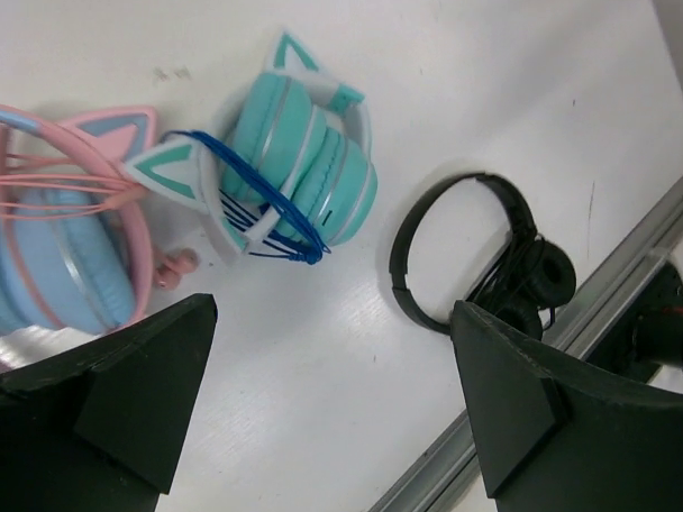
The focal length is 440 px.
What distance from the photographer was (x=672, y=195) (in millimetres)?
569

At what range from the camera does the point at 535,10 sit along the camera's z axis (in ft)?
1.49

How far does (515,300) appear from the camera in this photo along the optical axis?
40.0cm

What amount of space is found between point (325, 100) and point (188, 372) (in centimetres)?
26.3

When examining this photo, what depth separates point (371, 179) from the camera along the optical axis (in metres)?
0.30

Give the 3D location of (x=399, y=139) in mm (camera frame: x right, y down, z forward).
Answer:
(51, -103, 390)

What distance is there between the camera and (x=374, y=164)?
1.248 feet

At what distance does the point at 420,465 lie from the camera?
1.353ft

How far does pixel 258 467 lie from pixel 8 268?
0.23m

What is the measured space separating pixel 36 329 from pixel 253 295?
0.458 ft

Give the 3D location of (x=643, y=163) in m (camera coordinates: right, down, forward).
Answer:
(0.375, -0.115, 0.538)

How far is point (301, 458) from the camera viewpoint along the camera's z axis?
0.36 metres

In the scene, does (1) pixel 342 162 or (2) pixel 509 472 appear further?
(1) pixel 342 162

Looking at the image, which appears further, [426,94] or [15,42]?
[426,94]

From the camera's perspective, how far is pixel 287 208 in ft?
0.90

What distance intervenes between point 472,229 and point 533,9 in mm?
242

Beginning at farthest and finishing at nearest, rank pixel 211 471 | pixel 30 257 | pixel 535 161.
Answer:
pixel 535 161, pixel 211 471, pixel 30 257
